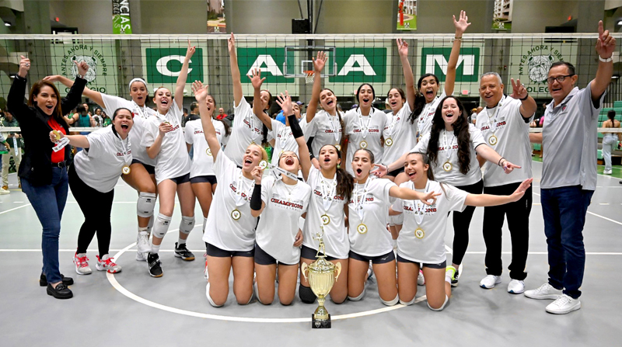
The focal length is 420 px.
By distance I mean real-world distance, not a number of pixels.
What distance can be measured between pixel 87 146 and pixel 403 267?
9.53ft

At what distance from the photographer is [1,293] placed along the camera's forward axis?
12.0 feet

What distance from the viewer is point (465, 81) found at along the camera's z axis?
615 inches

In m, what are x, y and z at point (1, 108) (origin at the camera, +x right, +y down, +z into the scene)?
(-12.46, -2.63, 16.81)

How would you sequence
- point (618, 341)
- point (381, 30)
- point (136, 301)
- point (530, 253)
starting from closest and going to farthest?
point (618, 341) → point (136, 301) → point (530, 253) → point (381, 30)

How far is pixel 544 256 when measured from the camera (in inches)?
184

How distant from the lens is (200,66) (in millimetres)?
15523

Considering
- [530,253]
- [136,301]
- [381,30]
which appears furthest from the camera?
[381,30]

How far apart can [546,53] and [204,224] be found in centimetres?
1543

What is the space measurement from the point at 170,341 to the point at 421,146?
8.18ft

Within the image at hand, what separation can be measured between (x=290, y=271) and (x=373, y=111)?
6.51ft

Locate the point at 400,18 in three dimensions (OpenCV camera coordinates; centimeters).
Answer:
(343, -599, 1606)

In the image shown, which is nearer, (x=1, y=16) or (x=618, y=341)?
(x=618, y=341)

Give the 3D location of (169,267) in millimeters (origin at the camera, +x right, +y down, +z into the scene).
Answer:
(-1476, 984, 4363)

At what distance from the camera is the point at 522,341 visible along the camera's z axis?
9.23 ft

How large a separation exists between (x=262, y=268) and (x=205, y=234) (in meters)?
0.57

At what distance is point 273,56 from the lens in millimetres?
14477

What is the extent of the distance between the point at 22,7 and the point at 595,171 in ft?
63.8

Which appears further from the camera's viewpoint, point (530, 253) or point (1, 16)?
point (1, 16)

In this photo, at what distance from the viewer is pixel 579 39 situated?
15.5 m

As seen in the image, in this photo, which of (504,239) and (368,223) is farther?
(504,239)

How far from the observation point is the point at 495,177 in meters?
3.59

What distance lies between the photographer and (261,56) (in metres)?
14.9
